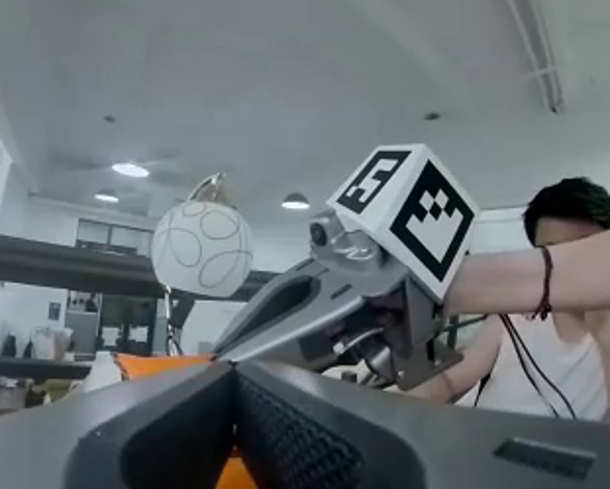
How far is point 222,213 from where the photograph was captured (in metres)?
0.330

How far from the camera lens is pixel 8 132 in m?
1.991

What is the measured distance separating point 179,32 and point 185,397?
3145 millimetres

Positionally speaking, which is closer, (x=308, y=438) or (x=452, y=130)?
(x=308, y=438)

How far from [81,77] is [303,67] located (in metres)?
2.521

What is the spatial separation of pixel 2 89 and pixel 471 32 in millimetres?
4338

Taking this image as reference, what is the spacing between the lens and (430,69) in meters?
2.880

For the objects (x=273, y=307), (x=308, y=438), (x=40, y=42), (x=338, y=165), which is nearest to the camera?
(x=308, y=438)

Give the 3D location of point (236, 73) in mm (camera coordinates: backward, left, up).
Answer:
(-2815, 676, 1841)

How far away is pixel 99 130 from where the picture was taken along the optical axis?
3313mm

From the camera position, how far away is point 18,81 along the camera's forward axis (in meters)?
1.634

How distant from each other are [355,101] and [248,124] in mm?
1405

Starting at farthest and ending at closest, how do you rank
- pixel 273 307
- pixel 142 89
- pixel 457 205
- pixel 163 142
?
pixel 163 142 → pixel 142 89 → pixel 273 307 → pixel 457 205

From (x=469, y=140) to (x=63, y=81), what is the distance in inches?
211.42

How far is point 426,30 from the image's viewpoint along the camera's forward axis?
2424 mm

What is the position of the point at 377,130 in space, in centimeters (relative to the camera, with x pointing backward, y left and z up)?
(-384.5, -100.7, 149.4)

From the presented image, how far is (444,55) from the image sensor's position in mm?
2697

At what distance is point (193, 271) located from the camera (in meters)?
0.305

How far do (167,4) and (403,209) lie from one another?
116.23 inches

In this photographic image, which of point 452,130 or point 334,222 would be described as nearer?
point 334,222

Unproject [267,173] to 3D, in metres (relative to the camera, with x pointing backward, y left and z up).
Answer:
(-4.860, 0.604, 1.189)

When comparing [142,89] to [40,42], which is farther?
[142,89]

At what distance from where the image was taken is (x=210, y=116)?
3.429m
